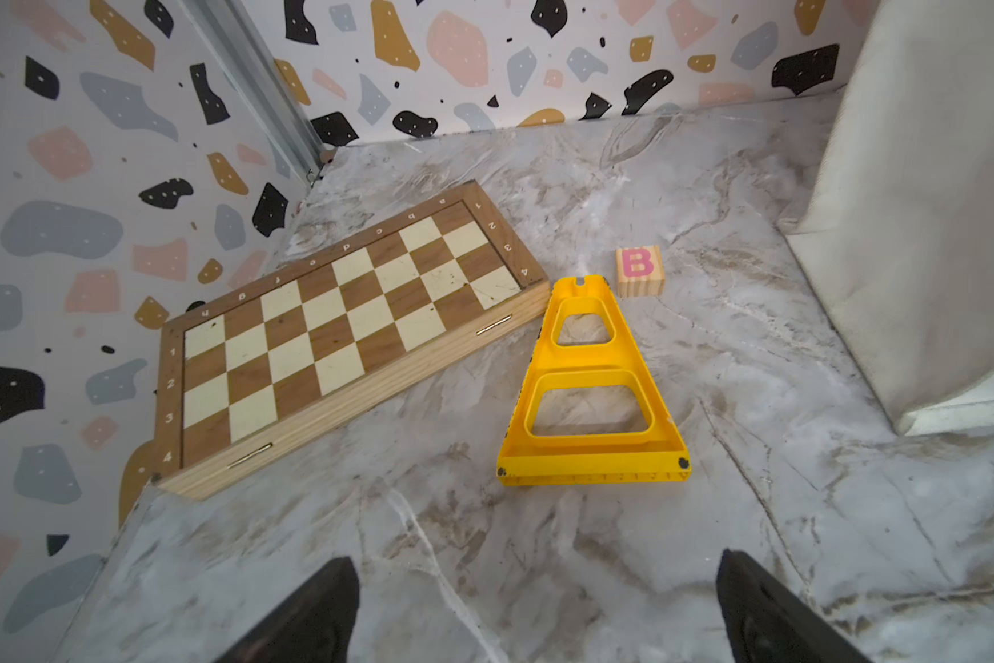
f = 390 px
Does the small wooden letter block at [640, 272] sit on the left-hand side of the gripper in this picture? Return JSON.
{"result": false}
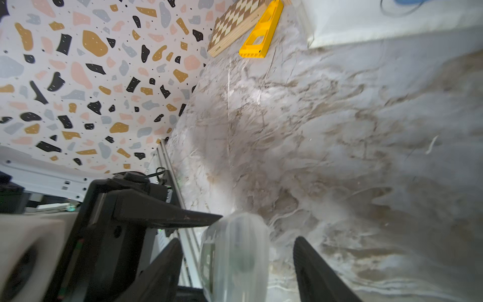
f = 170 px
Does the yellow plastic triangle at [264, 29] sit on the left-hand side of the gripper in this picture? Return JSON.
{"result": false}
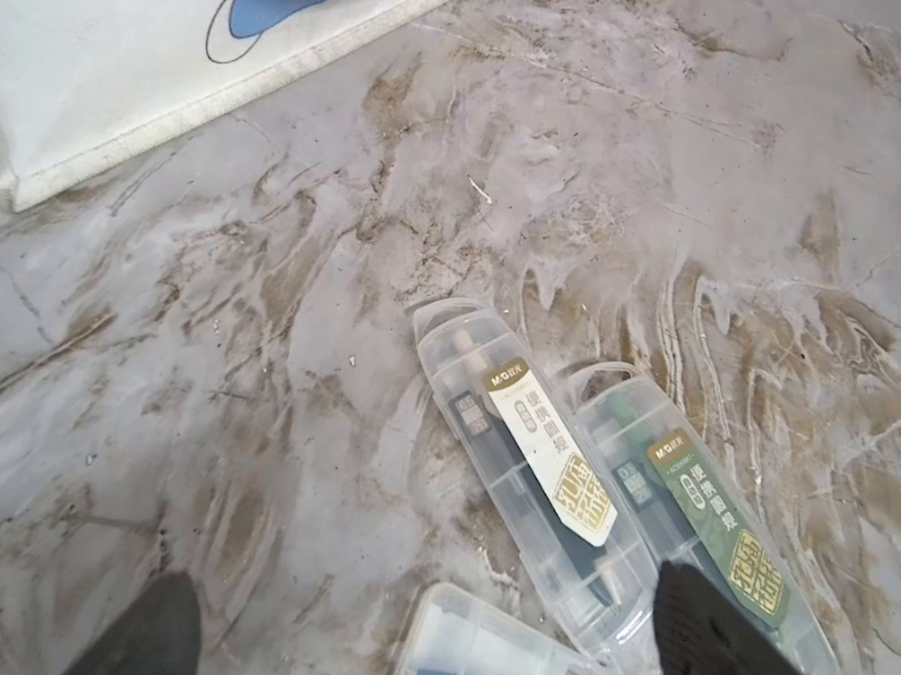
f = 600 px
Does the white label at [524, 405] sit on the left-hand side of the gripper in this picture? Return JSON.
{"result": false}
